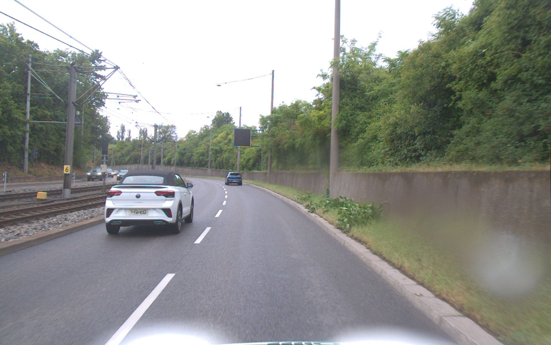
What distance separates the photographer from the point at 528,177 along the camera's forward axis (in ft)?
20.6

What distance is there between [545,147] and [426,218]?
2610mm

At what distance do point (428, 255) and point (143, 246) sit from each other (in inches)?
231

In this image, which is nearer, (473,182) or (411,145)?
(473,182)

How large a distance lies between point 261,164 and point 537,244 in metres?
62.2

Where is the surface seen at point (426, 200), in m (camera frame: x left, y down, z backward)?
(-3.05, 0.61, -9.65)

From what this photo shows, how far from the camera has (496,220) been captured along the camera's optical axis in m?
6.94

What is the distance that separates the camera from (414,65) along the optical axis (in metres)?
11.4

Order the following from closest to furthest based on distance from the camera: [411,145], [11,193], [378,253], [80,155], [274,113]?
[378,253], [411,145], [11,193], [274,113], [80,155]

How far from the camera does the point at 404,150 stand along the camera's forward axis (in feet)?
47.5

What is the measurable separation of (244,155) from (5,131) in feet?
126

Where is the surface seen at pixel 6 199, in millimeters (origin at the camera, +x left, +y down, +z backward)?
(11698, 1221, -19805)

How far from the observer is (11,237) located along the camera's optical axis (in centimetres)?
965

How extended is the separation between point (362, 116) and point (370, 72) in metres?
3.02

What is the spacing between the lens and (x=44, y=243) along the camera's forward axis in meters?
9.76

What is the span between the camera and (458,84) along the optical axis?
10.1 m

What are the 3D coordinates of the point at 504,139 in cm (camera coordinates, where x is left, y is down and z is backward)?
(-415, -54, -857)

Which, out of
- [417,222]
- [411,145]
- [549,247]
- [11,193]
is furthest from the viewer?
[11,193]

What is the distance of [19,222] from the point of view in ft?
42.0

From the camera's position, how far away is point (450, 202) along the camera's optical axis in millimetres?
8495

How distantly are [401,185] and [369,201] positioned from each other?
107 centimetres

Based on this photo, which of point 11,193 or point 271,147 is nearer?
point 11,193
